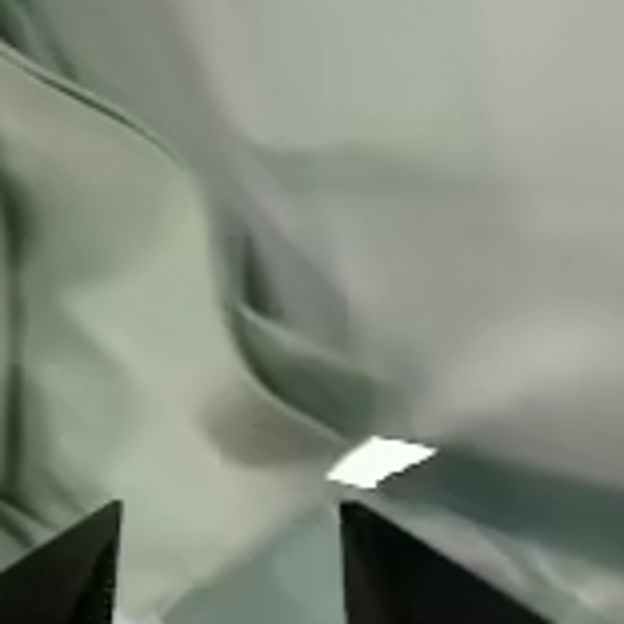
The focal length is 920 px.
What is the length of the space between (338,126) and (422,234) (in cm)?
2.1

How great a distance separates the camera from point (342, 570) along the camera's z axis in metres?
0.19

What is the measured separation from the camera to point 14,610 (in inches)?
5.21

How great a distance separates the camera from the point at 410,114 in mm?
132

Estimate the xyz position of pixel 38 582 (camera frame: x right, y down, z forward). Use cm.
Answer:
(-4.4, 4.4, 14.3)

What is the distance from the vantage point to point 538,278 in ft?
0.43

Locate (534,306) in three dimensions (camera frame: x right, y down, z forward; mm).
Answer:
(31, -1, 134)

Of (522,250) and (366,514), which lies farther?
(366,514)

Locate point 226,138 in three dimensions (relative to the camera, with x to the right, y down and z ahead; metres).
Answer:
(-0.015, -0.029, 0.155)

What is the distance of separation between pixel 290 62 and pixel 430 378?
55 millimetres

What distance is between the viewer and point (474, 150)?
129 millimetres

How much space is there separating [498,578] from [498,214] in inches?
2.64

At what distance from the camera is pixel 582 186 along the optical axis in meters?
0.12

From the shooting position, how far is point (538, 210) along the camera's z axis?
5.01 inches

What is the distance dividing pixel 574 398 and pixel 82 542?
8.9 centimetres

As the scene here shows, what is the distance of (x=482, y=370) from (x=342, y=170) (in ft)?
0.12

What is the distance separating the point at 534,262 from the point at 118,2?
83 millimetres

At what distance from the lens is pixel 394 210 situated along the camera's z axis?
141 mm

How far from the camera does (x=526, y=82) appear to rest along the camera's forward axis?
118 millimetres
